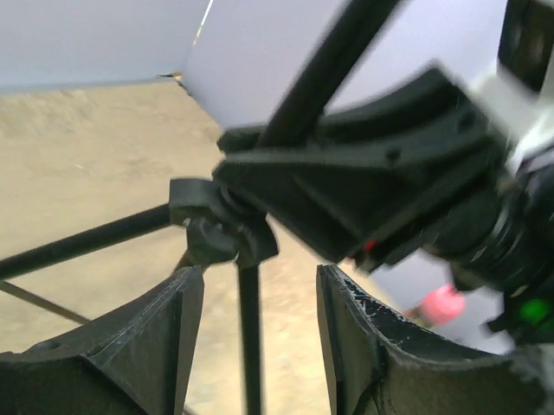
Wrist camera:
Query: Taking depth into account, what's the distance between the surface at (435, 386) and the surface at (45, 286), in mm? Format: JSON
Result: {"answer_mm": 408}
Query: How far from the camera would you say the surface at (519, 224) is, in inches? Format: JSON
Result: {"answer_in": 8.1}
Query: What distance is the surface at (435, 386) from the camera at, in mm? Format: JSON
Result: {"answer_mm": 45}
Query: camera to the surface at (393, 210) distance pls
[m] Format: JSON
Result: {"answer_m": 0.176}
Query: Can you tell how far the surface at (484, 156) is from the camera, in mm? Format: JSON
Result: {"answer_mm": 153}
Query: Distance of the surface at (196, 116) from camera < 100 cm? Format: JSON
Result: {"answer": true}
